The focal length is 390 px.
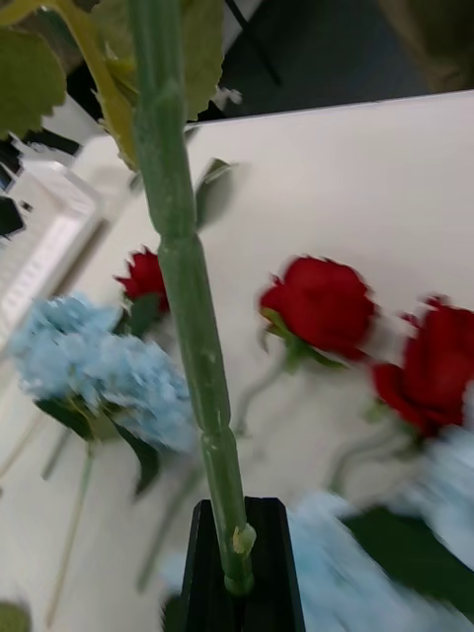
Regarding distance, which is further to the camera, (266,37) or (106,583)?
(266,37)

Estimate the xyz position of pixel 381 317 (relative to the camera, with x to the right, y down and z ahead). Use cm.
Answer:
(11.5, 0.0, 29.8)

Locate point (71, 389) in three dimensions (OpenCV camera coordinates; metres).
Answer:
(-0.161, 0.072, 0.388)

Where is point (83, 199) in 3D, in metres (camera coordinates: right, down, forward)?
(-0.266, -0.211, 0.692)

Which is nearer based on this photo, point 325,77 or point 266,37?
point 325,77

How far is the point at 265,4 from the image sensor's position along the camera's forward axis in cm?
254.9

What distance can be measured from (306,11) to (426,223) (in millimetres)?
2488

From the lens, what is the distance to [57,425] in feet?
1.661

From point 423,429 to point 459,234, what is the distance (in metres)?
0.162

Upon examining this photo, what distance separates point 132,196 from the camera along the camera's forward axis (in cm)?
68.7

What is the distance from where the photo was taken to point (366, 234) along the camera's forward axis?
1.118 feet

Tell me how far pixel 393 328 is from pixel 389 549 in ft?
0.511

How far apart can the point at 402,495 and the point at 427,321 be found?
0.107 meters

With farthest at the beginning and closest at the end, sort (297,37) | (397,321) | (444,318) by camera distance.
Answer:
(297,37) → (397,321) → (444,318)

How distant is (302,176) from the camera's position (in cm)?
42.8

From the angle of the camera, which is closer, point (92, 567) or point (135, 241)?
point (92, 567)

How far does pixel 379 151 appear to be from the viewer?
374 mm

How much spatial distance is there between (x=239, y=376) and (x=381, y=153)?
25.4cm

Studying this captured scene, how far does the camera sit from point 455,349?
0.655ft

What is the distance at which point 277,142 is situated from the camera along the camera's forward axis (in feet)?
1.594

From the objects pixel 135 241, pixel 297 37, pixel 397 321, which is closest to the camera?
pixel 397 321

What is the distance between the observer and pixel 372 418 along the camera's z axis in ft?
0.881

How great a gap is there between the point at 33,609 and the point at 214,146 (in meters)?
0.611
